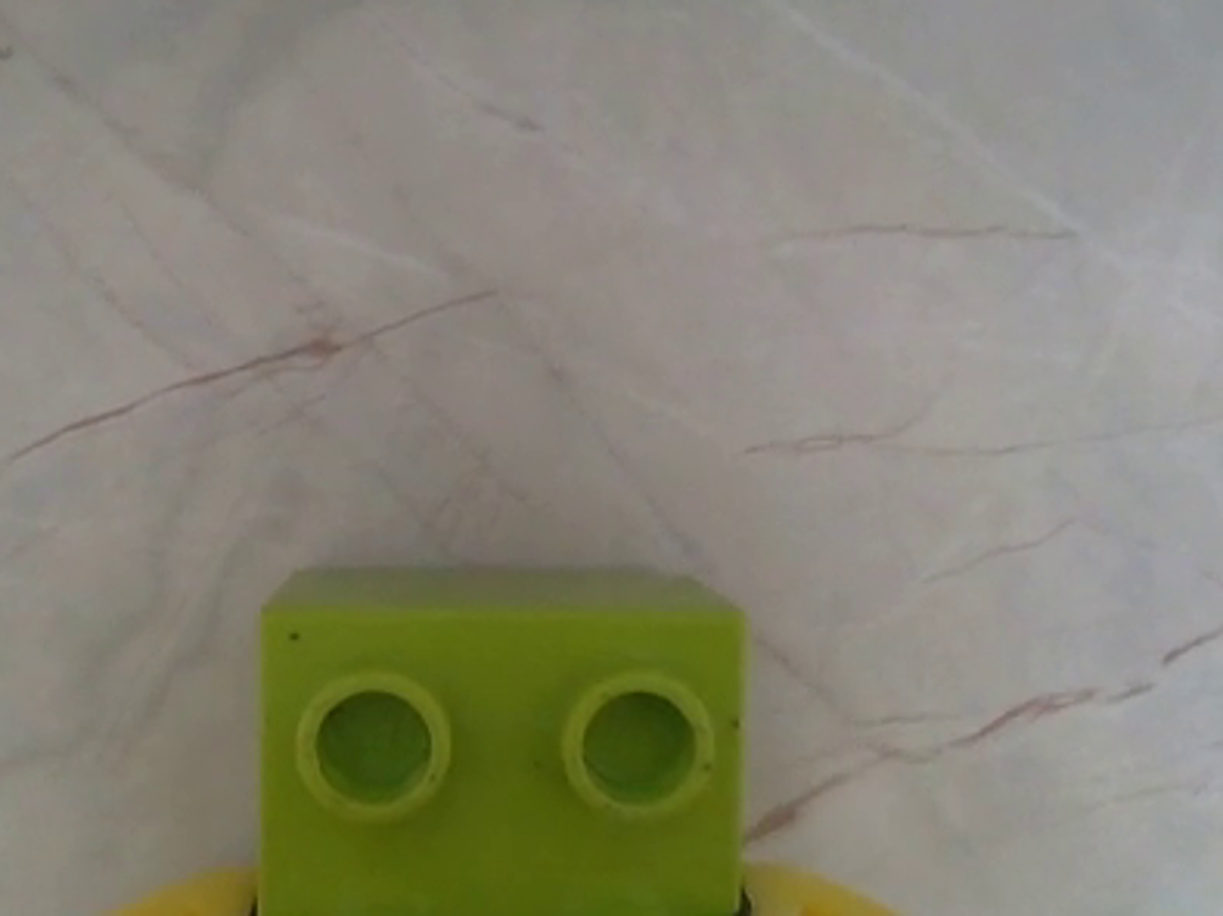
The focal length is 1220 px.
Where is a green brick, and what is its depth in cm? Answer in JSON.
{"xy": [504, 749], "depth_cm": 7.8}
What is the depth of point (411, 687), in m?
0.07
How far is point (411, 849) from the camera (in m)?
0.08
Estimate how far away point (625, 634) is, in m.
0.08
